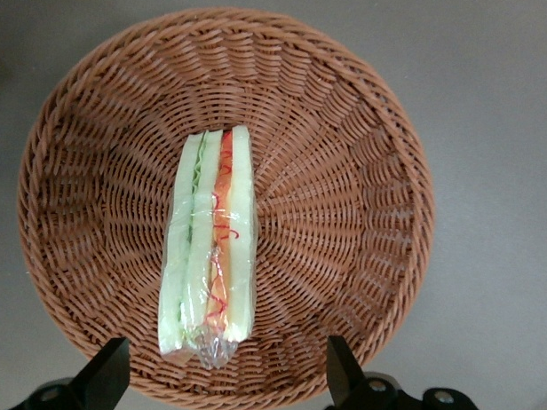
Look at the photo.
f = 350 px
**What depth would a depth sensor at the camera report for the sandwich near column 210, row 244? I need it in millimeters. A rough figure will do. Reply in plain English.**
Estimated at 196 mm.

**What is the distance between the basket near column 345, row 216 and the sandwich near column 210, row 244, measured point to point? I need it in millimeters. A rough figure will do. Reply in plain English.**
roughly 127 mm

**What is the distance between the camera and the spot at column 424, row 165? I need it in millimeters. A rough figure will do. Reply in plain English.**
Its depth is about 232 mm.

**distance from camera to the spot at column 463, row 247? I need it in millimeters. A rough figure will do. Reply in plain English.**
Close to 301 mm.

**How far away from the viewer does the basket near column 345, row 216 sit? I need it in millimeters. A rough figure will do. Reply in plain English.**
It's about 280 mm away.

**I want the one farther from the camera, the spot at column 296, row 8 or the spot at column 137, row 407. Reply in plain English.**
The spot at column 137, row 407 is the farther one.

